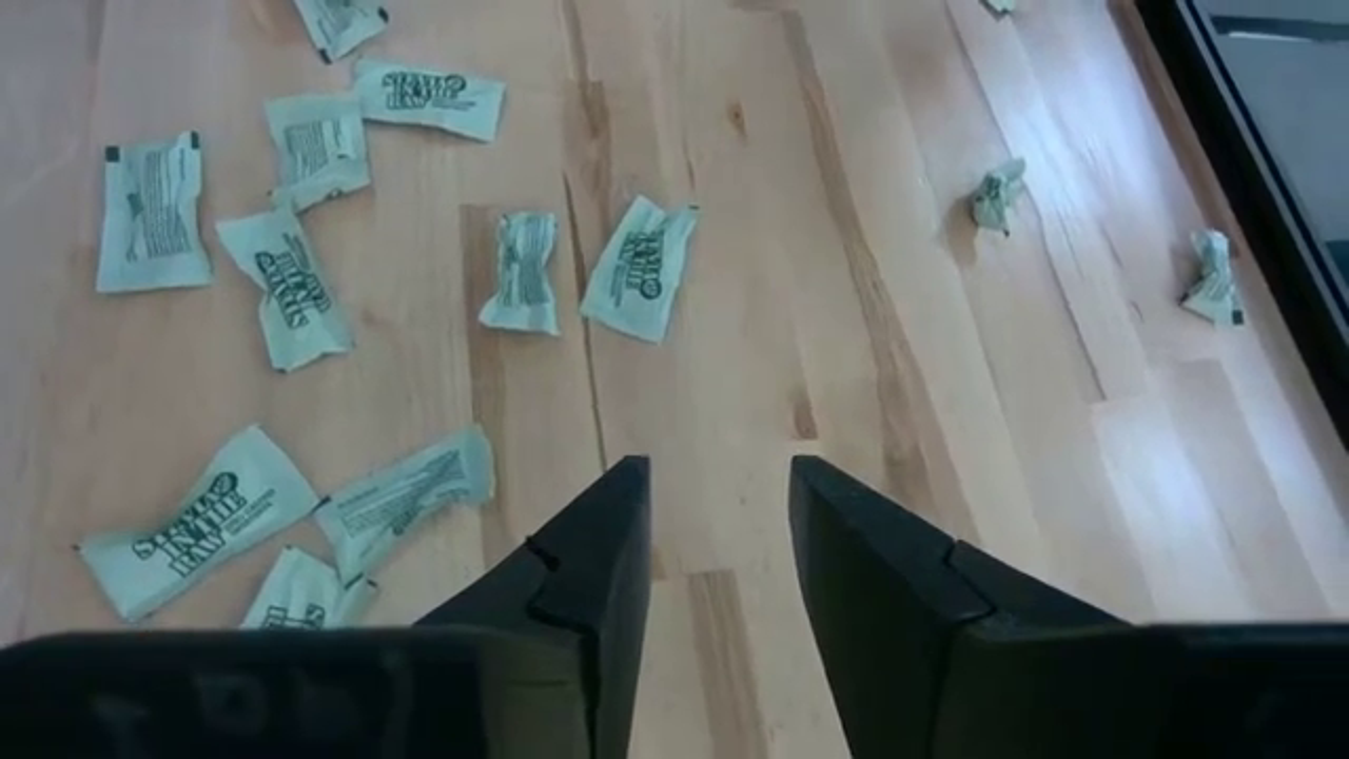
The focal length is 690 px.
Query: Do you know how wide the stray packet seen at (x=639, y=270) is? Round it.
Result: about 0.03 m
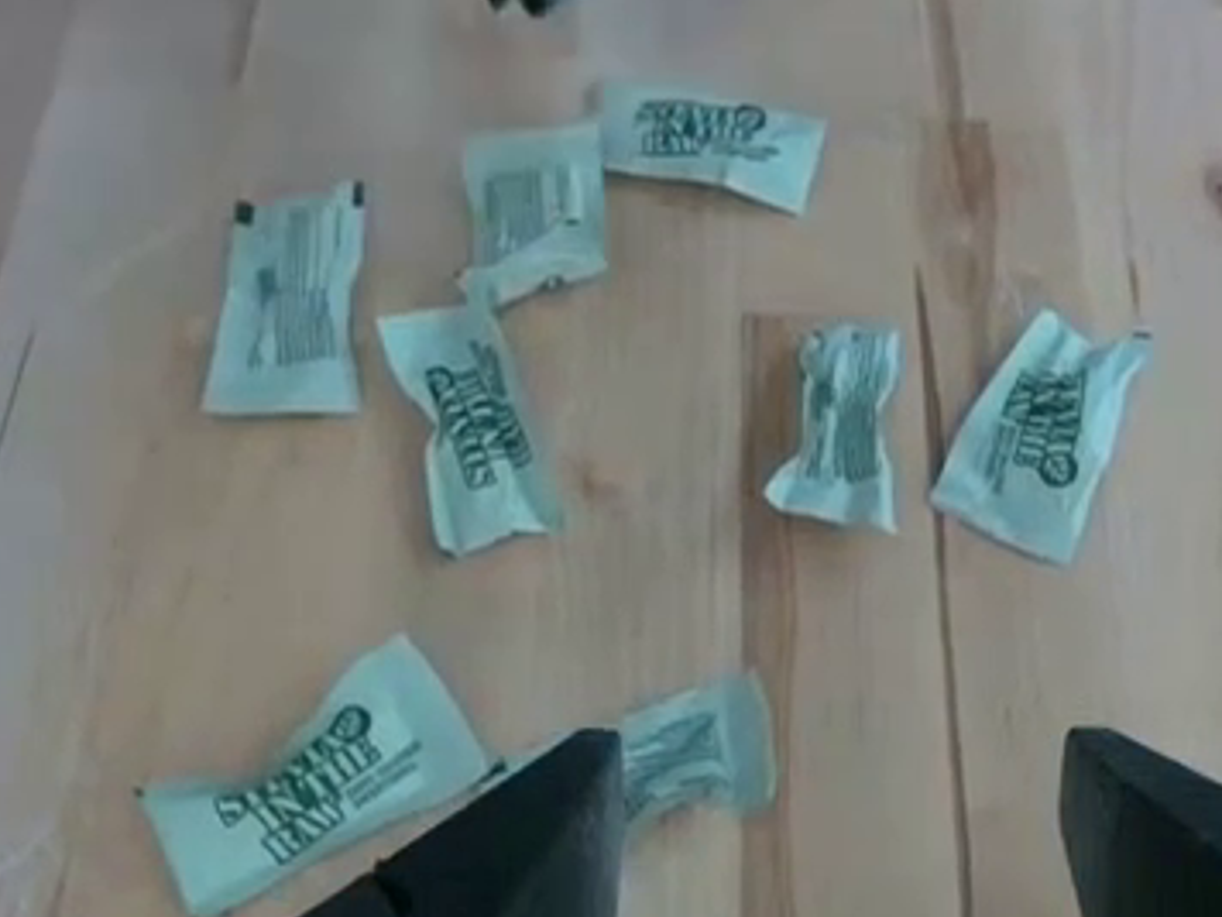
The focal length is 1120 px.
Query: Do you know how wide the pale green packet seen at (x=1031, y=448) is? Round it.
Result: about 0.03 m
